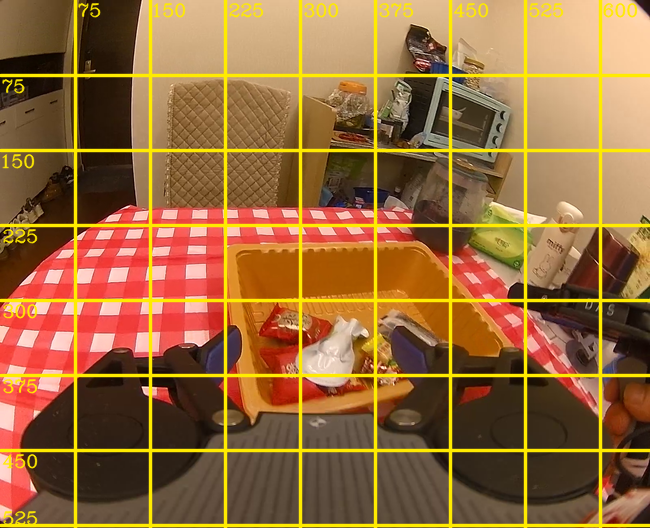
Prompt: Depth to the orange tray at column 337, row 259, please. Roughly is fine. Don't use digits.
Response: Thirty-eight centimetres

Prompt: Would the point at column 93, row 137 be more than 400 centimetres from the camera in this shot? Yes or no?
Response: No

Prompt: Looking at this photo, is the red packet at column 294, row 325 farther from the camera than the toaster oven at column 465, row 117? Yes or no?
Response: No

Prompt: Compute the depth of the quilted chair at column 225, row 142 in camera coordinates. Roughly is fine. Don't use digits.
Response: Ninety-nine centimetres

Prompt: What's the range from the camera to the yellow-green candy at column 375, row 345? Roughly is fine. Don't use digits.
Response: Thirty-two centimetres

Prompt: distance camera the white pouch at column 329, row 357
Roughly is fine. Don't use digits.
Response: Twenty-seven centimetres

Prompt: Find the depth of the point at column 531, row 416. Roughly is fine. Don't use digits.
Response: Five centimetres

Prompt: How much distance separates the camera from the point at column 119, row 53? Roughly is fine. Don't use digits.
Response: One hundred eighty-three centimetres

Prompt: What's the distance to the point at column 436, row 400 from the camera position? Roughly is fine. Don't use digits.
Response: Seven centimetres

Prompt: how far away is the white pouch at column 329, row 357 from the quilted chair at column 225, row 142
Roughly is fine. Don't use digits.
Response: Ninety-four centimetres

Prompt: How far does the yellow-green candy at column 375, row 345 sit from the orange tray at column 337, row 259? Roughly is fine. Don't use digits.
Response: Twelve centimetres

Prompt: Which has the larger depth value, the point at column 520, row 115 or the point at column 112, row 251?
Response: The point at column 520, row 115

